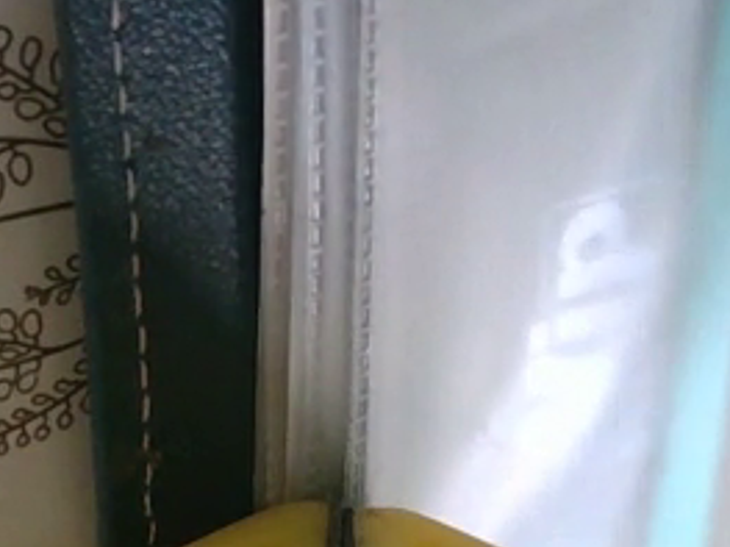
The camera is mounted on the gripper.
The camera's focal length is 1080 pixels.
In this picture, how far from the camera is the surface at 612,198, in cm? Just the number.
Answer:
9.7
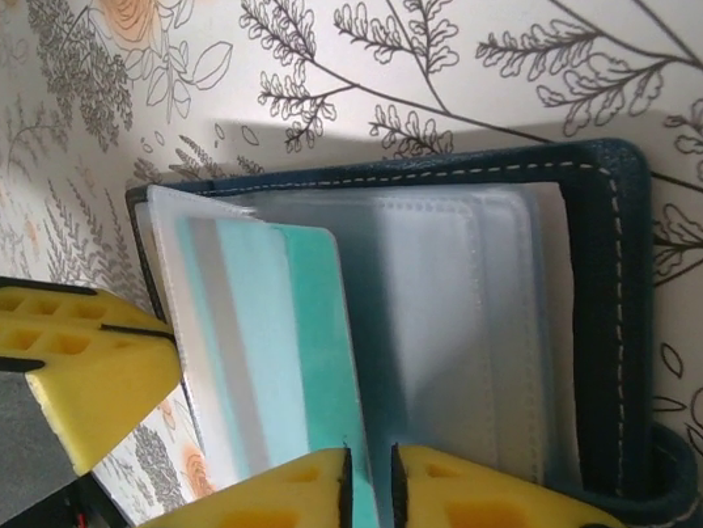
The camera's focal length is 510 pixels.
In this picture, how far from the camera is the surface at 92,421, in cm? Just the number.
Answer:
14.0
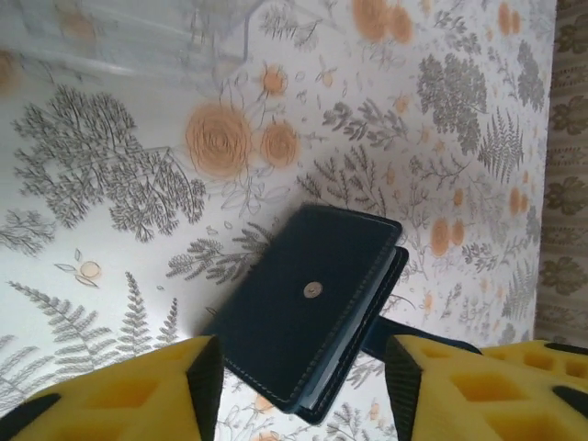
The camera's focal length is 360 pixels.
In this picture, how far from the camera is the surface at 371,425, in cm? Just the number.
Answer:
30.5
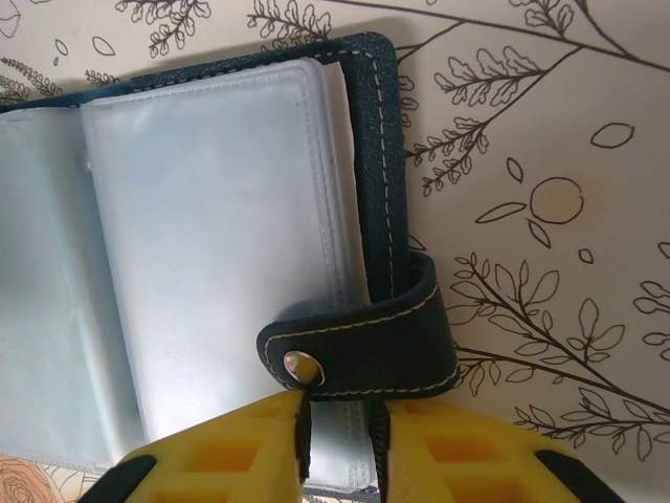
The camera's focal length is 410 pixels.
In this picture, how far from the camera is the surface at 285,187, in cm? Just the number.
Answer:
7.9
